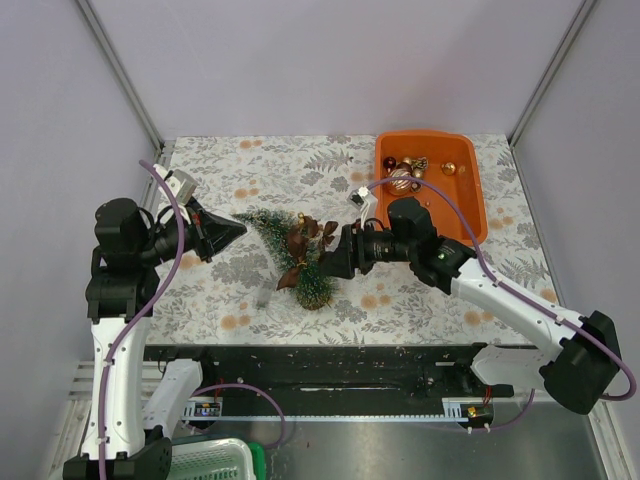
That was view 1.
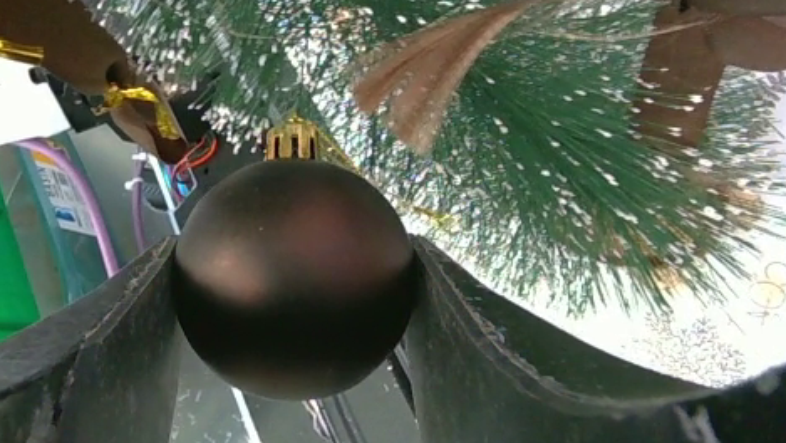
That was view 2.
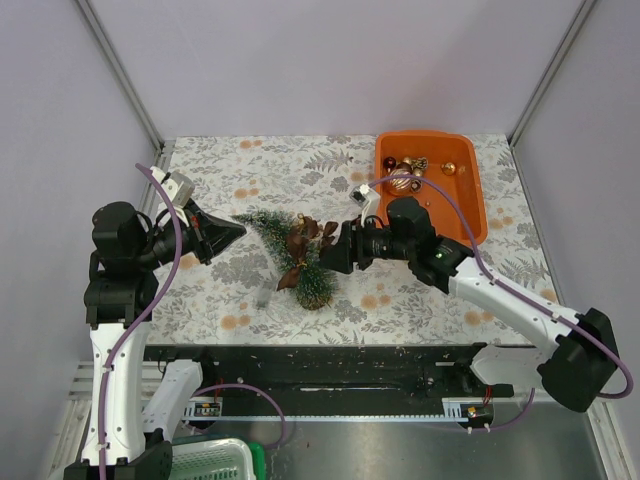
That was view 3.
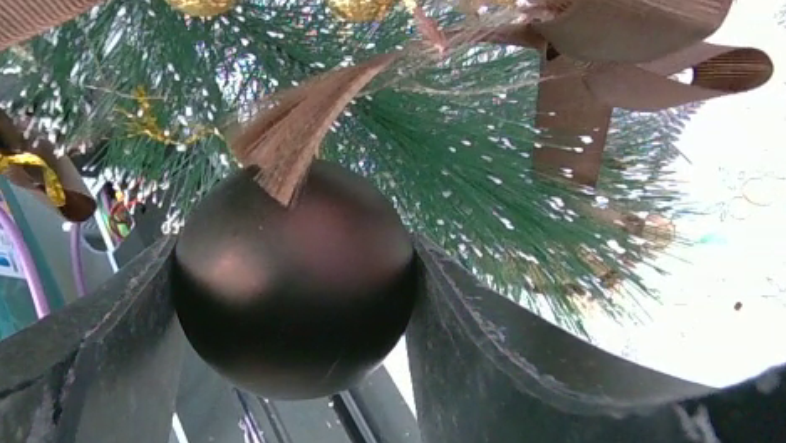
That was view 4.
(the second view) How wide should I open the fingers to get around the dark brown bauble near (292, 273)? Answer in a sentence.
A grasp on the dark brown bauble near (292, 273) requires a jaw opening of about 1.9 inches.
